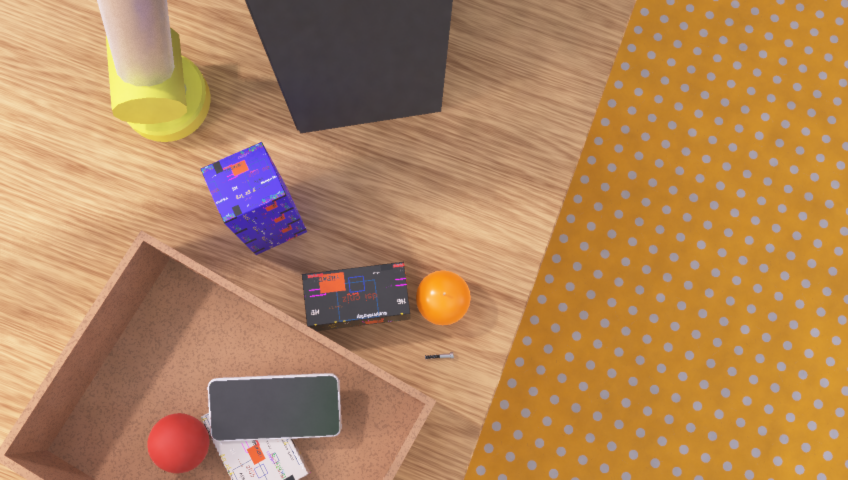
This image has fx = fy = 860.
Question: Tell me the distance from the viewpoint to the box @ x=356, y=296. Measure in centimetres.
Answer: 104.8 centimeters

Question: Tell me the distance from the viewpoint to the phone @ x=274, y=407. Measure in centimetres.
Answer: 104.5 centimeters

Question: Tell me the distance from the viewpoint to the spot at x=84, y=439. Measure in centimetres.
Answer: 107.4 centimeters

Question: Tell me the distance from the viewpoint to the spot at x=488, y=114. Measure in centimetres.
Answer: 117.0 centimeters

